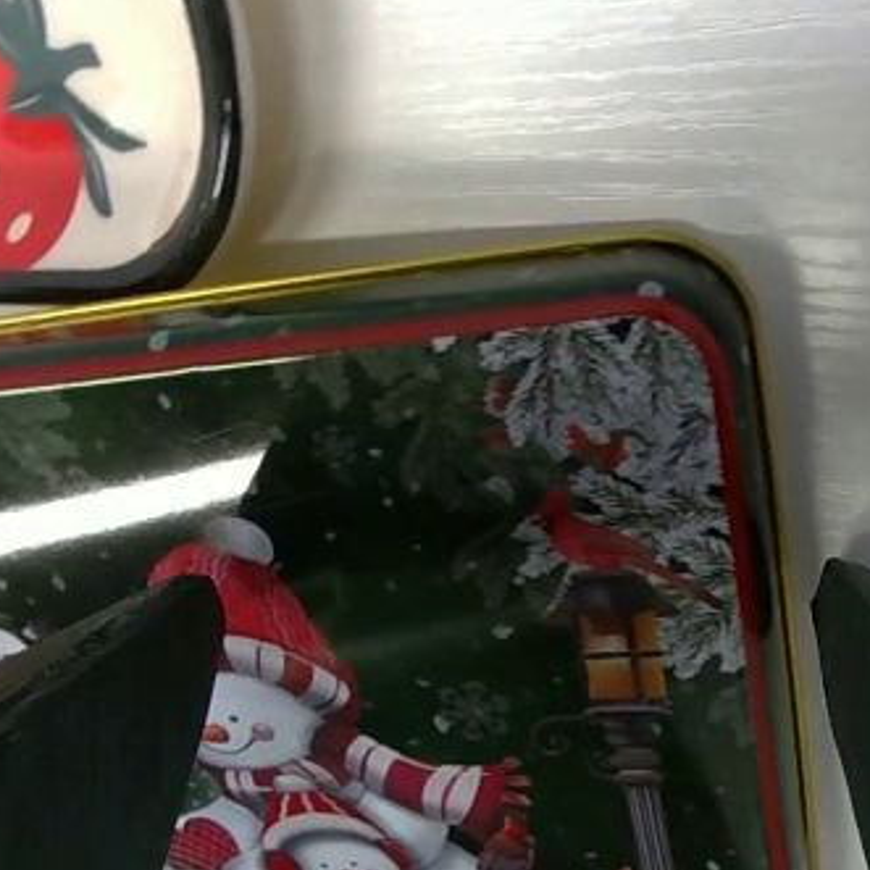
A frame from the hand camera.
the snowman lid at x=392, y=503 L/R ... Left.
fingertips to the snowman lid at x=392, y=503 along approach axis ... 0.2 inches.
